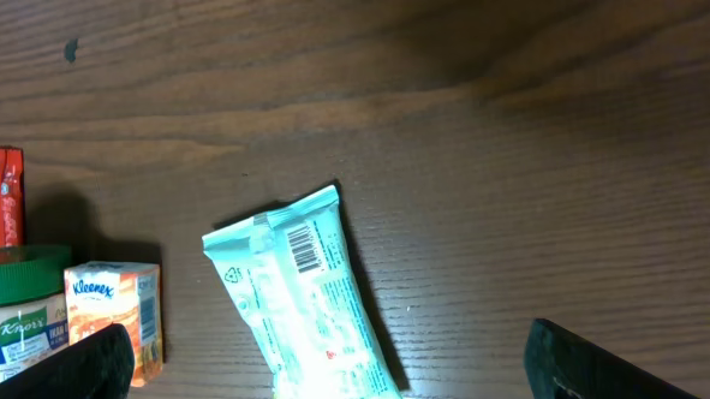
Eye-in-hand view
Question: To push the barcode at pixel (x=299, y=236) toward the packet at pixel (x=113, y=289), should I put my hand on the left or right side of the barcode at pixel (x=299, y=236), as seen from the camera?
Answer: Right.

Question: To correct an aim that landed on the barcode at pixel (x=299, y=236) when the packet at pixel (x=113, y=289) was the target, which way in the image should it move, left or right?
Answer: Left.

